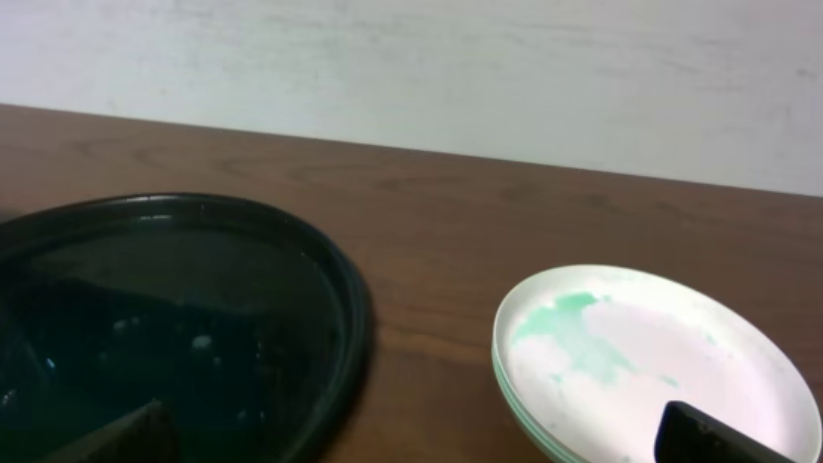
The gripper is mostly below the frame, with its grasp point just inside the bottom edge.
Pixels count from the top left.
Is the top plate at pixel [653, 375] to your left, gripper-wise? Yes or no? Answer: No.
how far forward must the claw go to be level with the top plate
Use meters. A rough figure will do. Answer: Something like 0.19m.
How far ahead of the fingertips, along the gripper's axis, is the tray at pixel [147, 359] (meters)? A rough figure will do. Answer: Close to 0.19m.
How far do the fingertips need to slide left or right to match up with the tray (meters)? A rough figure will do. Answer: 0.17m to the left to line up with the tray.
